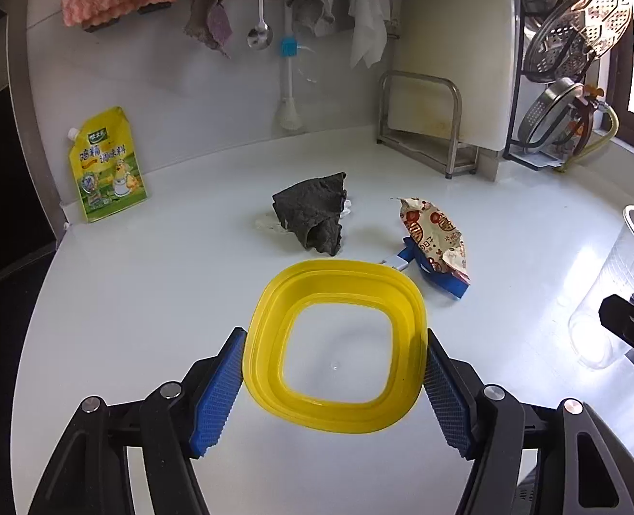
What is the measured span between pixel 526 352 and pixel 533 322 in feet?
0.13

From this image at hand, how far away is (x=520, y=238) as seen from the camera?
1.047 feet

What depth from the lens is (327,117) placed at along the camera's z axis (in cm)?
54.6

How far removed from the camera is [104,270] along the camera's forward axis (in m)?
0.31

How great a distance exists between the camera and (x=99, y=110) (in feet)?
1.16

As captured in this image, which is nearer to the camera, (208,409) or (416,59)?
(208,409)

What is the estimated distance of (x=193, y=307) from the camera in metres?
0.26

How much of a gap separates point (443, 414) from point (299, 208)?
26.7 cm

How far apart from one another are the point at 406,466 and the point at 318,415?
9.5cm

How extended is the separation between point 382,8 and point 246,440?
2.042 ft

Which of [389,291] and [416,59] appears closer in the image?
[389,291]

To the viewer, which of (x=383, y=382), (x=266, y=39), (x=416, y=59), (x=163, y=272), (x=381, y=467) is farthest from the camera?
(x=416, y=59)

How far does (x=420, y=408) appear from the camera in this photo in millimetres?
173

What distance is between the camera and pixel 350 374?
0.20 metres

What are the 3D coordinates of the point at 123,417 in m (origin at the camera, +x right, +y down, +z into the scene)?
(-0.059, 0.047, 0.065)

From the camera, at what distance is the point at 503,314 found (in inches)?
9.01

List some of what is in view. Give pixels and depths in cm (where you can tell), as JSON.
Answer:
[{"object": "white counter", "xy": [141, 319], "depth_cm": 24.5}, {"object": "yellow square ring lid", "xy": [265, 335]}, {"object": "blue scrap", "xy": [442, 280], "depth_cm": 25.0}, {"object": "red-and-white snack wrapper", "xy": [433, 238], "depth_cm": 28.6}, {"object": "metal stand", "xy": [455, 124], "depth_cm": 39.6}, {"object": "dark grey rag", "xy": [315, 215], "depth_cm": 31.1}]

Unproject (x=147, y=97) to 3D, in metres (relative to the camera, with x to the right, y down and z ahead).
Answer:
(-0.291, -0.267, 0.384)
